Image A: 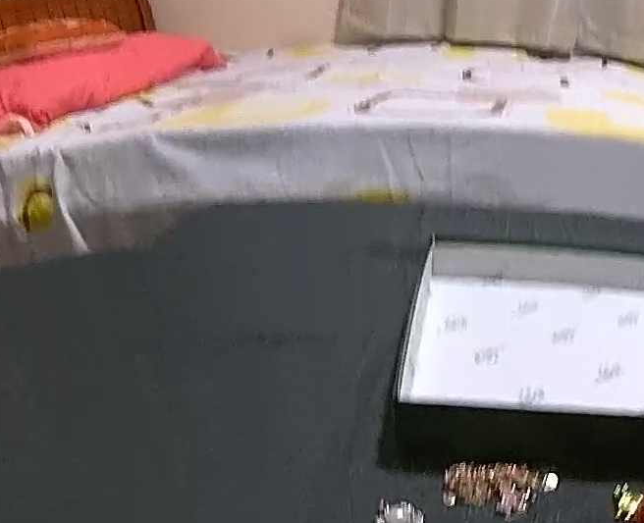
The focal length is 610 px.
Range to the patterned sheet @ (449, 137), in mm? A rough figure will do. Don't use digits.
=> Seven hundred ten millimetres.
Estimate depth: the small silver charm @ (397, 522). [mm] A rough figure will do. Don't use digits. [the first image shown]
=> Two hundred forty-three millimetres.
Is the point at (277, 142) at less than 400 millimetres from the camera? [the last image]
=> No.
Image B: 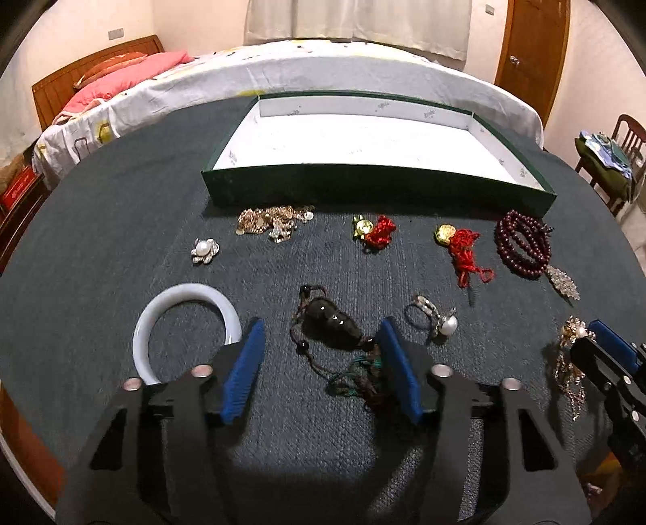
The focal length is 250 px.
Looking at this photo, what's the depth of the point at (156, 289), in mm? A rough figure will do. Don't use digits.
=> One hundred thirty-six millimetres.
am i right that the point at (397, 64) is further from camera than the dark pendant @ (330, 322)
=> Yes.
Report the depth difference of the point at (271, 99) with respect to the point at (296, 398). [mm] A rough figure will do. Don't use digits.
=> One hundred eighty-four millimetres.
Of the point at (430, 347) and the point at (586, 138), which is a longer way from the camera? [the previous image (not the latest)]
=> The point at (586, 138).
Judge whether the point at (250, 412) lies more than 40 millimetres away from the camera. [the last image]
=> Yes.
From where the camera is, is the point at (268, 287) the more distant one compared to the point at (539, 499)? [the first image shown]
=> Yes.
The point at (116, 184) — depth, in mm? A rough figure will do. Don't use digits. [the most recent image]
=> Two hundred twenty-one millimetres.
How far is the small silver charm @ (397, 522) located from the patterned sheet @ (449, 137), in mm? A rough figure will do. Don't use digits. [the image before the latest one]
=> Five hundred forty-eight millimetres.
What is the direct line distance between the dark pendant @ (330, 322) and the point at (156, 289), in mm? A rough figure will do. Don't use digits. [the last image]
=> One hundred fifteen millimetres.
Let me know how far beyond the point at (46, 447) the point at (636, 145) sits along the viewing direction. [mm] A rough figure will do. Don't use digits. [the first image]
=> Three hundred eleven millimetres.
